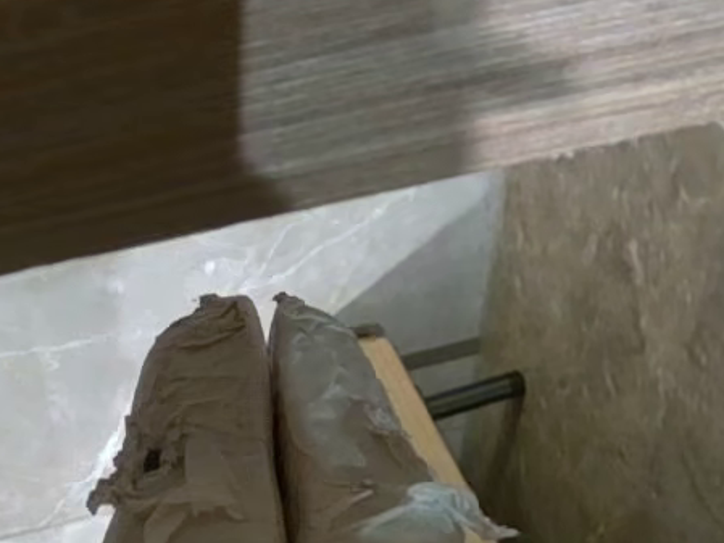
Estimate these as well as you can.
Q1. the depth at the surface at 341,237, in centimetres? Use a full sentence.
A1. The image puts the surface at 341,237 at a depth of 74.7 cm.

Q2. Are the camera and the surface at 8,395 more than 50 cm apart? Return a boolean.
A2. true

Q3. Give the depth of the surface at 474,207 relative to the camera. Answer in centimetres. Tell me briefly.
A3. The depth of the surface at 474,207 is 77.0 cm.

